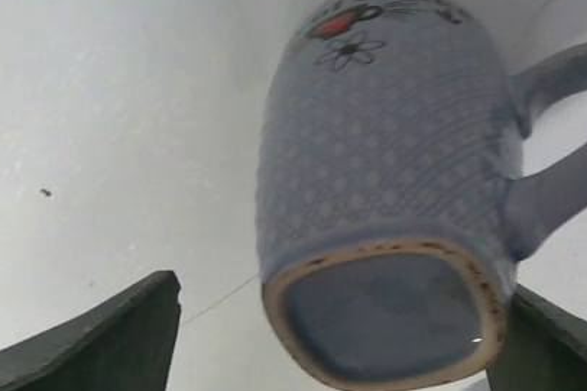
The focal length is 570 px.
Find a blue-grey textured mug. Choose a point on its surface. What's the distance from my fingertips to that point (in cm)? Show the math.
Where the fingertips would meet: pixel (325, 282), depth: about 14.9 cm
Blue-grey textured mug: pixel (399, 207), depth: about 10.1 cm
Ahead = object depth - fingertip depth = 10.1 - 14.9 = -4.8 cm
Right of the fingertips: about 1.4 cm
Down from the fingertips: about -1.9 cm
Straight-line distance = sqrt(ahead^2 + right^2 + down^2) = sqrt((-4.8)^2 + 1.4^2 + (-1.9)^2) = 5.3 cm
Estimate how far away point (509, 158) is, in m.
0.117
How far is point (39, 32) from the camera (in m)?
0.168
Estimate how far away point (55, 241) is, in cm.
22.5
